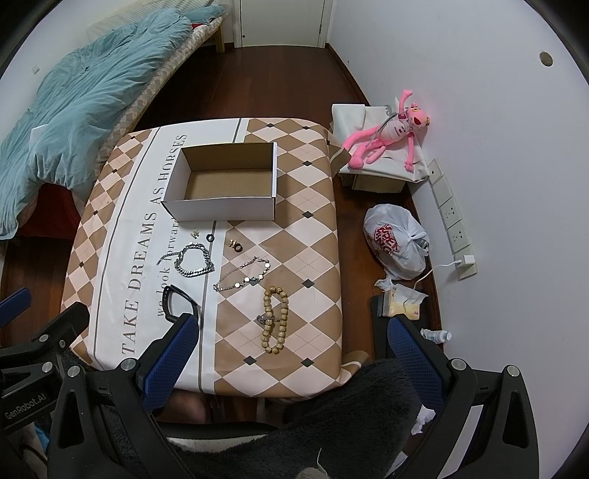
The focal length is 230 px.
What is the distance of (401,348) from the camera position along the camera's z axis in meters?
0.091

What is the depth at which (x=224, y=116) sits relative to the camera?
109.5cm

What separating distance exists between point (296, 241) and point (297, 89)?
1385 mm

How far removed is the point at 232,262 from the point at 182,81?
1.807 meters

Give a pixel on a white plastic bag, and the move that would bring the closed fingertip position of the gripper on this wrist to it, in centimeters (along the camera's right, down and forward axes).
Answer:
(396, 243), offset (32.9, -6.1, 54.5)

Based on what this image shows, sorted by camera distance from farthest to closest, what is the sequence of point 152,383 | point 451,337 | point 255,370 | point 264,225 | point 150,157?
1. point 451,337
2. point 150,157
3. point 264,225
4. point 255,370
5. point 152,383

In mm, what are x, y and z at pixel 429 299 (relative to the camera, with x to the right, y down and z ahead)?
(528, 186, 749)

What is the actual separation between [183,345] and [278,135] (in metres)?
0.474

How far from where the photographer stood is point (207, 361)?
29.1 centimetres

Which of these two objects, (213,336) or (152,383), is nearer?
(152,383)

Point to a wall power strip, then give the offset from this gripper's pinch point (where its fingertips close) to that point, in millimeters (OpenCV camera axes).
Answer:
(453, 220), offset (541, -137, 495)

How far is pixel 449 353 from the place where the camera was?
0.616 metres

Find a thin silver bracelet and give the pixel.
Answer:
[243, 278]

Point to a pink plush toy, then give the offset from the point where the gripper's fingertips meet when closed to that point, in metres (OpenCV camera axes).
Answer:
(390,132), offset (0.385, -0.503, 0.621)

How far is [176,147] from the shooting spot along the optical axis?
434mm

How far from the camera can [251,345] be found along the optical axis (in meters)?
0.307

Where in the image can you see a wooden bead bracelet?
(274,321)

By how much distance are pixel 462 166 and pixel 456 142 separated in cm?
8.7

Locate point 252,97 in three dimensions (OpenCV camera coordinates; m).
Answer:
(-0.254, -0.963, 1.182)

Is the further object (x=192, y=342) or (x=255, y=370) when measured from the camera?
(x=255, y=370)

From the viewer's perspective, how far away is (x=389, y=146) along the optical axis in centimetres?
81.1

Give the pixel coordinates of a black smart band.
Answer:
(180, 299)

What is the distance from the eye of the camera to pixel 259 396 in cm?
28.0
